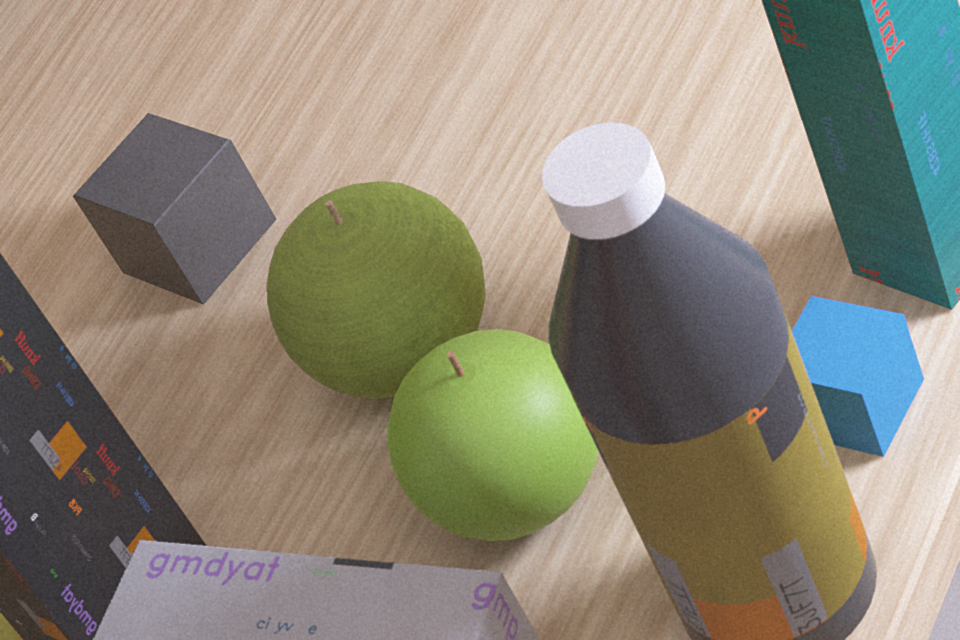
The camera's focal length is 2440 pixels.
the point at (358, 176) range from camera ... 38.5 inches
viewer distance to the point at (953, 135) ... 31.2 inches
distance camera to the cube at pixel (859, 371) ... 30.8 inches
